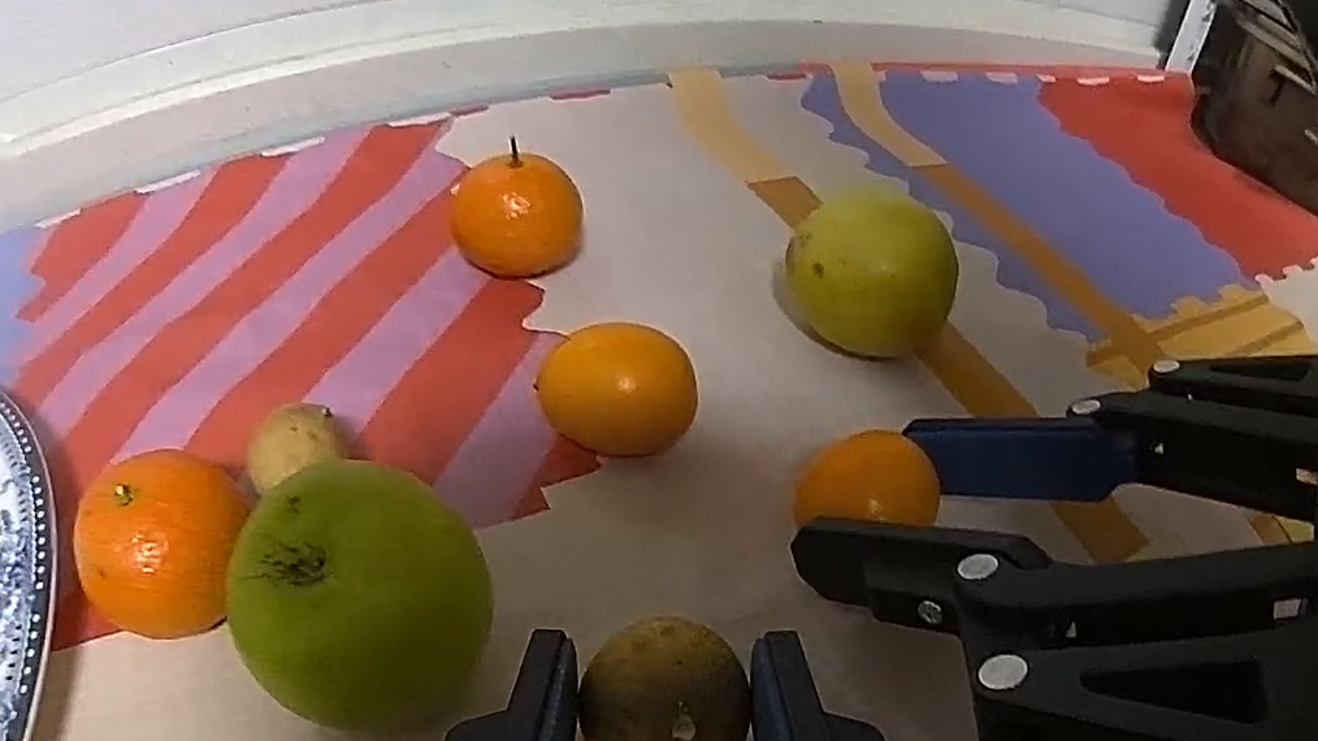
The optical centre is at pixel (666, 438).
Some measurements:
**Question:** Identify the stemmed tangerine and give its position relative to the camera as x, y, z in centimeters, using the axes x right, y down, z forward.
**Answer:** (-4.3, -7.0, 22.6)

